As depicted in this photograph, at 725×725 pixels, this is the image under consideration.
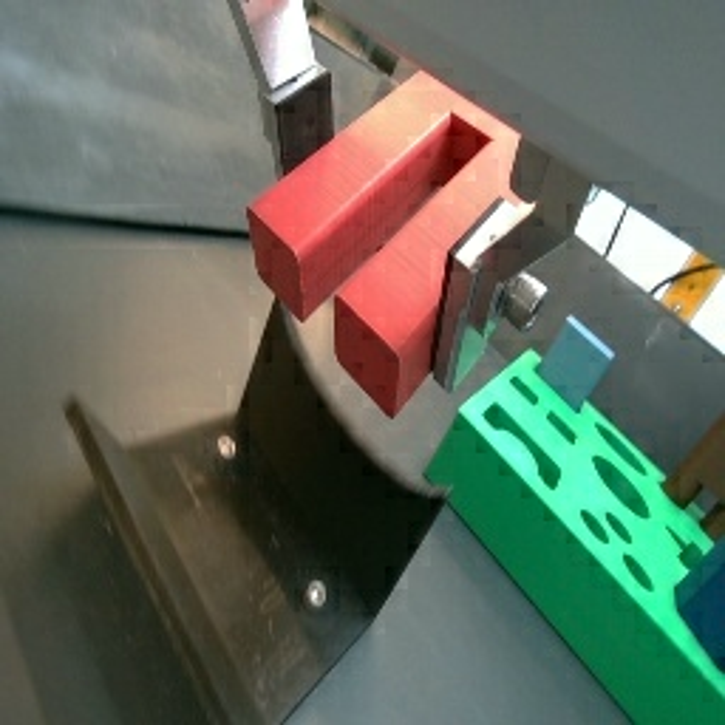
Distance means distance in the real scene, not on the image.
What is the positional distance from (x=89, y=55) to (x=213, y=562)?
1.017 ft

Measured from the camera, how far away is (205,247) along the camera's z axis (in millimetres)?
387

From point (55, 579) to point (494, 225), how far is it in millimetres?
184

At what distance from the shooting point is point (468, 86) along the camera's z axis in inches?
2.95

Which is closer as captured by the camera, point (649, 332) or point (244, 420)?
point (244, 420)

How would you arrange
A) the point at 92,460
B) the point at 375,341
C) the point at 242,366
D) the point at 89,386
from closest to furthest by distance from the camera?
1. the point at 375,341
2. the point at 92,460
3. the point at 89,386
4. the point at 242,366

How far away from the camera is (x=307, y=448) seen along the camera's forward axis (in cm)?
23.5

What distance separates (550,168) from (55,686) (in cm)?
19.1

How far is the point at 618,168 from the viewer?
63mm

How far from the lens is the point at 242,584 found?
0.196m

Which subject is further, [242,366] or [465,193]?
[242,366]

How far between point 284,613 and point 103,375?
141 mm

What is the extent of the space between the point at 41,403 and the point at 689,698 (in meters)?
0.372

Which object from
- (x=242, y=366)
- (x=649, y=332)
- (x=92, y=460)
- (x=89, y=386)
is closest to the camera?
(x=92, y=460)

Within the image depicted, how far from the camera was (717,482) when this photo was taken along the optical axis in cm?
38.4

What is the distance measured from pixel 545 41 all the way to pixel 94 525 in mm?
207

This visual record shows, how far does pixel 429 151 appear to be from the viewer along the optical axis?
0.522 feet

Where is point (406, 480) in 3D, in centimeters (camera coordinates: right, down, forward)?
(2.4, 4.0, 20.3)

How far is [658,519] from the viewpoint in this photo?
0.358m

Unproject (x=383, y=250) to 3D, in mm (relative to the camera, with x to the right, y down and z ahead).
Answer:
(9, -25, 134)

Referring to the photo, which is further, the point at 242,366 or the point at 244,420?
the point at 242,366

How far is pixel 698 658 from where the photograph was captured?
25.5 cm

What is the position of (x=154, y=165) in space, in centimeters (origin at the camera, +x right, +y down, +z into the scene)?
(-16.5, -12.2, 36.3)
